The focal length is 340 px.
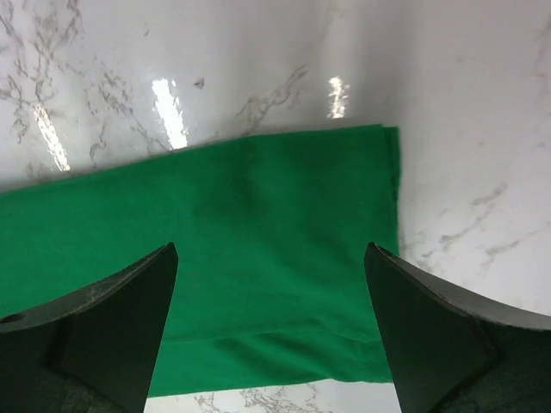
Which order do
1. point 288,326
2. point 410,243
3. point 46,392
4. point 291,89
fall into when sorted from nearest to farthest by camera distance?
point 46,392 < point 291,89 < point 410,243 < point 288,326

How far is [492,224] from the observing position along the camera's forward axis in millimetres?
169

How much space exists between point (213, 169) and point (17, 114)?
9.4 centimetres

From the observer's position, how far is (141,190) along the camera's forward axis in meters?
0.167

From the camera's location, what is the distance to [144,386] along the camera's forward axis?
0.113 m

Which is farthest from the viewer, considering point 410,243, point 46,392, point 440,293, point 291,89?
point 410,243

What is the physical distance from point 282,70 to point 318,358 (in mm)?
172

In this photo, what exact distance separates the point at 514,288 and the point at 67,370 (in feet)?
0.701

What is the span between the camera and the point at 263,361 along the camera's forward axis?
0.217m

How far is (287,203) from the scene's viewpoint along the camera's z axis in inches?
6.53

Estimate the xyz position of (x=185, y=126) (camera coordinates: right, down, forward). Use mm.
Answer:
(-40, -37, 153)

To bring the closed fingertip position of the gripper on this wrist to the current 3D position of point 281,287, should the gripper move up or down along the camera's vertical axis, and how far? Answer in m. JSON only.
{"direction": "down", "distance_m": 0.024}

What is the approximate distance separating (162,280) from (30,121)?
10.1 cm

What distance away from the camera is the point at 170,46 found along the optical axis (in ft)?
0.453

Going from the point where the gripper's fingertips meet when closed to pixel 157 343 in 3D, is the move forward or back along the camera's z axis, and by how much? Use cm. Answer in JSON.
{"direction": "back", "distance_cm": 2.2}

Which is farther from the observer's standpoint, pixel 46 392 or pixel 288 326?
pixel 288 326

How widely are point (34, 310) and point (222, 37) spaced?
0.115m

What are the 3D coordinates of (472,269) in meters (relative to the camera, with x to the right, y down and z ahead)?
(0.108, 0.034, 0.183)

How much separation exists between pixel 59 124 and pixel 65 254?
75mm

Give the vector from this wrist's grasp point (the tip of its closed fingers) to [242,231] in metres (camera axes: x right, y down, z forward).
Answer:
(-0.014, -0.008, 0.026)

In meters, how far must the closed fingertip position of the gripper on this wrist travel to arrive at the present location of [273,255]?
0.032

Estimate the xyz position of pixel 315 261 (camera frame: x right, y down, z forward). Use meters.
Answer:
(0.022, 0.029, 0.180)

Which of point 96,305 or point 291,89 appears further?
point 291,89

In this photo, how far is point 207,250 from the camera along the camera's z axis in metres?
0.181

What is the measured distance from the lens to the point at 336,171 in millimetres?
156

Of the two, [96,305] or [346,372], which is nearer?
[96,305]

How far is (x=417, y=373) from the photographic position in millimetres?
98
